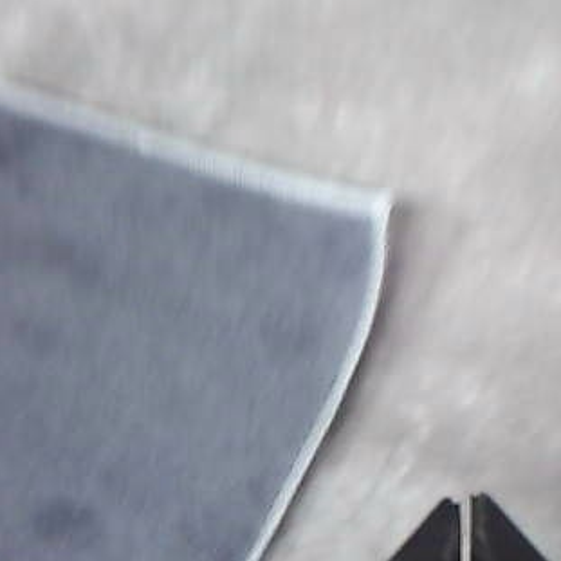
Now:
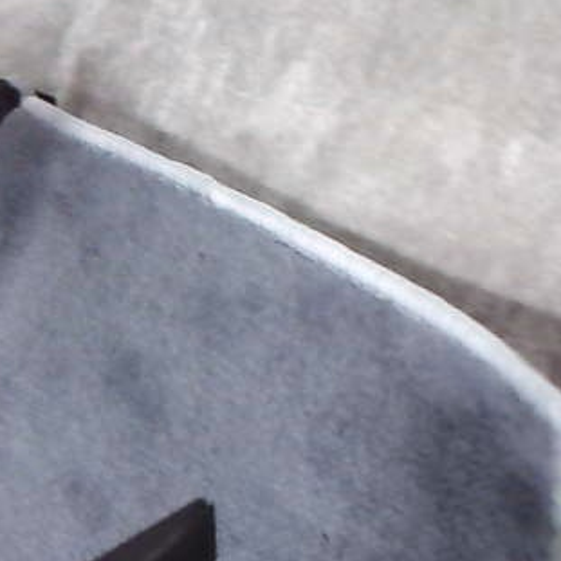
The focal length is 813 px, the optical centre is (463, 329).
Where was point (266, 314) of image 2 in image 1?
[180, 206]
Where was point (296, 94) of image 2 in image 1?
[199, 81]
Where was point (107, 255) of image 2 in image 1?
[44, 181]
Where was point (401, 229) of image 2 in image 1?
[274, 153]
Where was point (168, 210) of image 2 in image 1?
[98, 150]
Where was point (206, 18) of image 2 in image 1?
[125, 35]
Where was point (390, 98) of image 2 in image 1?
[265, 84]
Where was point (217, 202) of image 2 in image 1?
[140, 143]
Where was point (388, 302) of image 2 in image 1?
[267, 191]
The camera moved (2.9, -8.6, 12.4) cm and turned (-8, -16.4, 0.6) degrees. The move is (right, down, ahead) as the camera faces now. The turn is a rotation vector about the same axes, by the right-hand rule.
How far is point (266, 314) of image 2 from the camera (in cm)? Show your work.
In image 1: (180, 206)
Lens distortion: small
With the camera's turn undone = (180, 206) rotated by (8, 16.4, -0.6) degrees = (417, 98)
Disparity in y = 98 − 314 = -216 px
Pixels from centre = 98 − 329 = -231 px
Depth = (focal length × move down − pixels from centre × move ahead) / disparity = (813 × (-8.6) − (-231) × 12.4) / (-216) = (-6991.8 − (-2864.4)) / (-216) = -4127.4 / (-216) = 19.1 cm
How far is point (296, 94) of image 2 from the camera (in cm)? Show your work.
In image 1: (199, 81)
Lens distortion: small
With the camera's turn undone = (199, 81) rotated by (8, 16.4, -0.6) degrees = (430, -32)
Disparity in x = 430 − 296 = 134 px
Pixels from centre = 430 − 463 = -33 px
Depth = (focal length × move right − pixels from centre × move ahead) / disparity = (813 × 2.9 − (-33) × 12.4) / 134 = (2357.7 − (-409.2)) / 134 = 2766.9 / 134 = 20.6 cm
